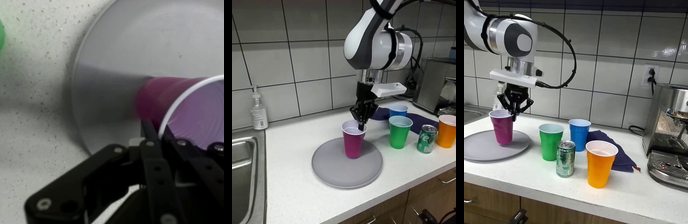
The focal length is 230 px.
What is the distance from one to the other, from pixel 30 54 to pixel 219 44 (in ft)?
0.70

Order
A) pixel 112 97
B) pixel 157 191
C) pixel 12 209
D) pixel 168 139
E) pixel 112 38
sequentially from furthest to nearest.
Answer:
pixel 12 209
pixel 112 97
pixel 112 38
pixel 168 139
pixel 157 191

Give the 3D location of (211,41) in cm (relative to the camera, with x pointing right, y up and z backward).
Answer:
(11.6, 8.2, -26.5)

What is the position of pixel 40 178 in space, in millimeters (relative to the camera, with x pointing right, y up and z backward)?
(-94, -87, -298)

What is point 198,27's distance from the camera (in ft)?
0.84

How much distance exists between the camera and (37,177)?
0.30m

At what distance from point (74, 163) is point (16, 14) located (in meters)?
0.18

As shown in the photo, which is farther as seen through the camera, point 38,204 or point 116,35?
point 116,35

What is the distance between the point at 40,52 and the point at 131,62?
9.9cm

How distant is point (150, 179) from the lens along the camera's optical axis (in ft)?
0.30

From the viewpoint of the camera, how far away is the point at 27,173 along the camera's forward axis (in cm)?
29.3

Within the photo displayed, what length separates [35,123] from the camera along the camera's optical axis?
271 millimetres

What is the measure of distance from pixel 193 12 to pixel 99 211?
0.23m

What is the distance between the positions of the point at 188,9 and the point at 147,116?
0.14 m

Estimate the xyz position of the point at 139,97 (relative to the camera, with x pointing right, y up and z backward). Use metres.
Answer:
(0.031, 0.016, -0.259)

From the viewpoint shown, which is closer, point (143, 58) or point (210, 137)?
point (210, 137)

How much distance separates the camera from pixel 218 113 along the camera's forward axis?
0.706 ft

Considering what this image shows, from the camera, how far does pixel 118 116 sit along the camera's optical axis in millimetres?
279

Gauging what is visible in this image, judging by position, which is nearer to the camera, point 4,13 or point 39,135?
point 4,13

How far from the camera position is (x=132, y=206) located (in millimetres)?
86

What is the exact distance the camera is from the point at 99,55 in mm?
247

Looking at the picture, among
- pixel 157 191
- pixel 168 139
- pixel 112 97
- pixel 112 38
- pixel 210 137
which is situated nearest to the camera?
pixel 157 191

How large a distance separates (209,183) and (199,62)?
0.697ft
